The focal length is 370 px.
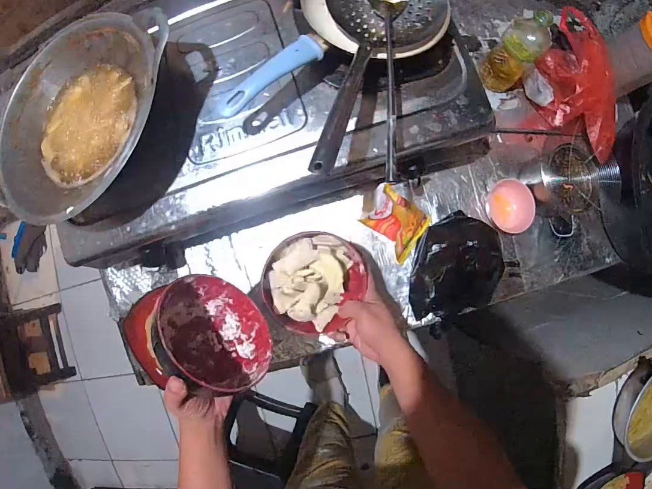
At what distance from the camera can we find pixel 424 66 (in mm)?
475

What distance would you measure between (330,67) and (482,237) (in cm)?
35.4

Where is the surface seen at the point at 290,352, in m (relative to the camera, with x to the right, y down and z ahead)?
(-0.065, 0.198, 0.656)

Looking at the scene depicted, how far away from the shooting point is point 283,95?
0.486 m

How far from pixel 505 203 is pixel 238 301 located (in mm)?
508

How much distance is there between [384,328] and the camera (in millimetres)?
472

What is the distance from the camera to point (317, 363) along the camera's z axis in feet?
3.767

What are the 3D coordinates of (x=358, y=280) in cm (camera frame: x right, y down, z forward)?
(4.7, 5.1, 52.4)

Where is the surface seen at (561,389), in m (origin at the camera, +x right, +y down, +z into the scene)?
(0.399, 0.235, 0.492)

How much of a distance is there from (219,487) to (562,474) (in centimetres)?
57.8

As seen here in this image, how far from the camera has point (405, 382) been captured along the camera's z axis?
1.463 feet

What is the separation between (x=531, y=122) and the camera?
0.652 m

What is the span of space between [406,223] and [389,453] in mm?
438

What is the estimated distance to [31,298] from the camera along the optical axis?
126.2 cm

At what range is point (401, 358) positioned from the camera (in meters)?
0.451

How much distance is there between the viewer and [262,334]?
1.408 ft
